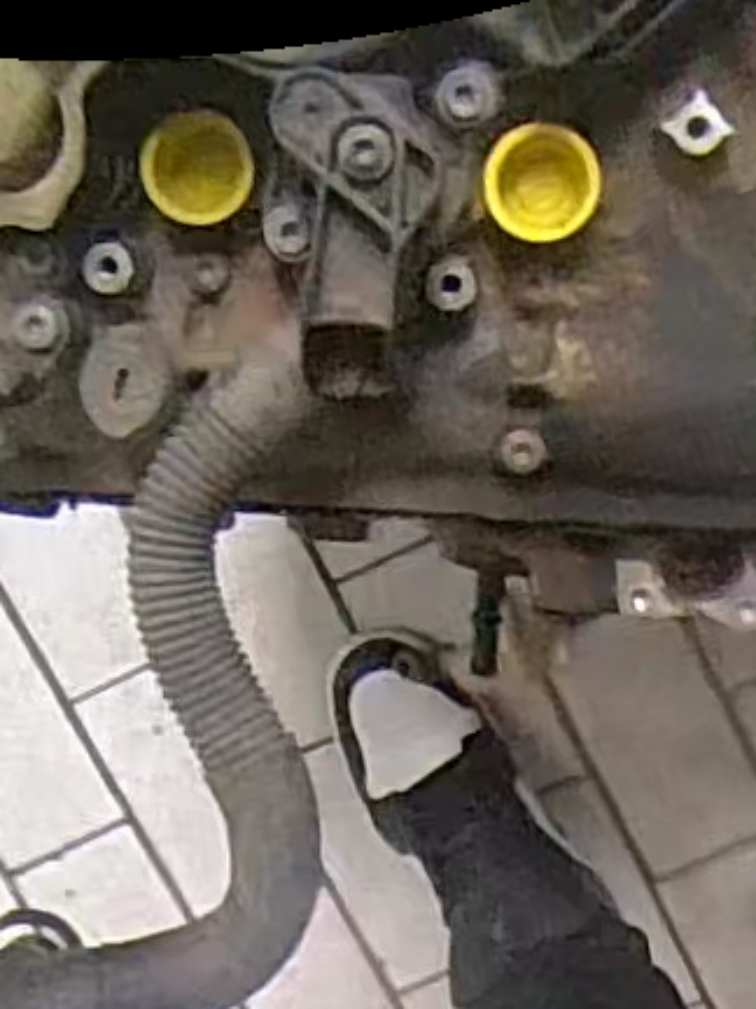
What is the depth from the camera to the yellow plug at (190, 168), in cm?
36.4
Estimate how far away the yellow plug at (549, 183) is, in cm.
36.0
